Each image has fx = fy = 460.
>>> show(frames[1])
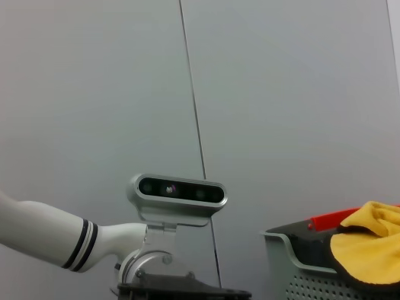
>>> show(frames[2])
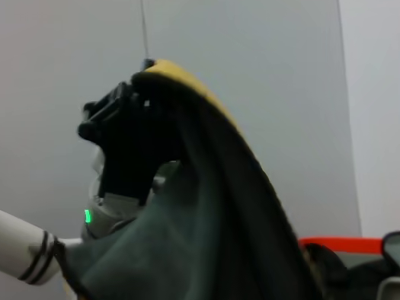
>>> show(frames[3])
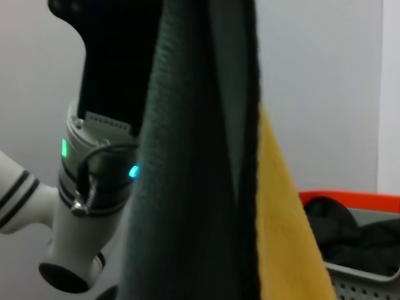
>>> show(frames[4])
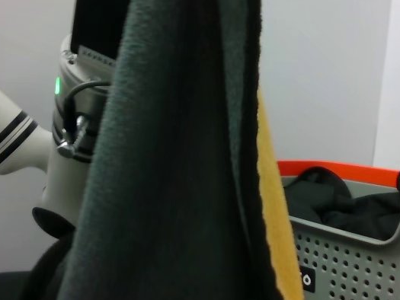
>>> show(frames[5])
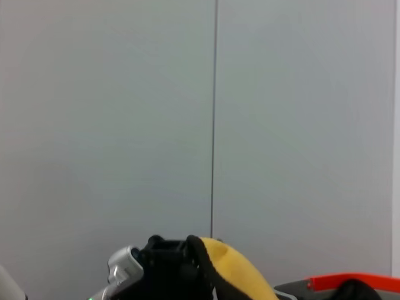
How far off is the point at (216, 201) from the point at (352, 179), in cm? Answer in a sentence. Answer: The direct distance between the point at (352, 179) and the point at (216, 201) works out to 29.9cm.
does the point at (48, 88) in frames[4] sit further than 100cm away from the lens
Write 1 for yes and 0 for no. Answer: 0
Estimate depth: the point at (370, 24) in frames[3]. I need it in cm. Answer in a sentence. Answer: The distance between the lens and the point at (370, 24) in frames[3] is 82.0cm.
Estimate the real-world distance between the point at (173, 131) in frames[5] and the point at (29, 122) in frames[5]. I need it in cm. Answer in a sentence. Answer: The 3D distance between the point at (173, 131) in frames[5] and the point at (29, 122) in frames[5] comes to 23.6cm.
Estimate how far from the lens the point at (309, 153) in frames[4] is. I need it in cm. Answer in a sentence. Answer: The point at (309, 153) in frames[4] lies at roughly 78.9cm from the camera.
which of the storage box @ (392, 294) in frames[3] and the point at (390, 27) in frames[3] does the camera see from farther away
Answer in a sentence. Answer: From the camera's viewpoint, the farther of the storage box @ (392, 294) in frames[3] and the point at (390, 27) in frames[3] is the point at (390, 27) in frames[3].
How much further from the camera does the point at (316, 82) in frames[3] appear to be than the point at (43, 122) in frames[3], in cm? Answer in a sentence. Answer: Seen from the camera, the point at (316, 82) in frames[3] lies further off than the point at (43, 122) in frames[3] by about 12.8cm.
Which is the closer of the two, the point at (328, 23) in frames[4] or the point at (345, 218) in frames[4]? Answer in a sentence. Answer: Between the point at (328, 23) in frames[4] and the point at (345, 218) in frames[4], the one closer to the camera is the point at (345, 218) in frames[4].
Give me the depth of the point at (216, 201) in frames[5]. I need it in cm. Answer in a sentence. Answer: From where the picture was taken, the point at (216, 201) in frames[5] is about 83.4cm away.
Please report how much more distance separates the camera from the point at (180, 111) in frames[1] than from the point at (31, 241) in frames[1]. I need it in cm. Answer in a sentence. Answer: With the point at (31, 241) in frames[1] set to zero depth, the point at (180, 111) in frames[1] sits at 32.6cm.
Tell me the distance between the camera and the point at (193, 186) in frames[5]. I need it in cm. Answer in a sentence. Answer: Along the camera's viewing axis, the point at (193, 186) in frames[5] is 82.1cm out.
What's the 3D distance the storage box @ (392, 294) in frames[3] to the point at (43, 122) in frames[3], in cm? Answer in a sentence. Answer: The estimated distance from the point at (43, 122) in frames[3] to the storage box @ (392, 294) in frames[3] is 50.2cm.
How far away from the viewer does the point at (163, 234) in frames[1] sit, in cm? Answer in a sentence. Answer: The point at (163, 234) in frames[1] lies at roughly 46.6cm from the camera.
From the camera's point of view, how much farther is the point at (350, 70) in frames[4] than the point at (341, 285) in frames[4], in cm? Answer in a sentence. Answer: Taking the point at (341, 285) in frames[4] as the reference, the point at (350, 70) in frames[4] is farther away by 40.1cm.
